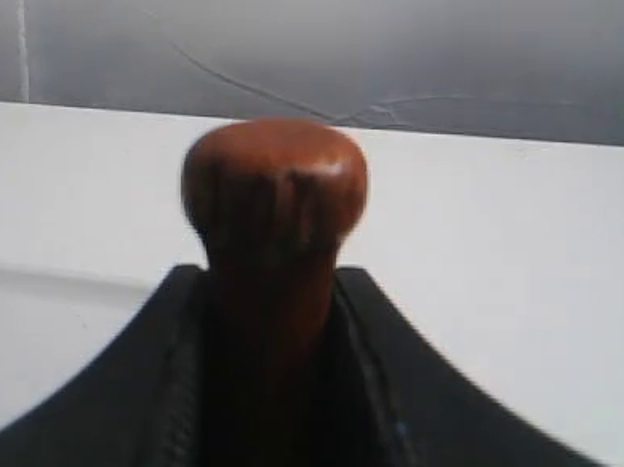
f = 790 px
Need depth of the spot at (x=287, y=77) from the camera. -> Roughly 0.784m.
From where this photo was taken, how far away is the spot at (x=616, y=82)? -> Roughly 0.793m.
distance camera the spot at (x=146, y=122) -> Roughly 0.725m.
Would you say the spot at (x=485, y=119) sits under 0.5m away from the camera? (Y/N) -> N.
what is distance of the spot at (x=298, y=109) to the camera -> Roughly 0.807m.
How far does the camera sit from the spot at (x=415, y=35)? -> Roughly 0.762m.
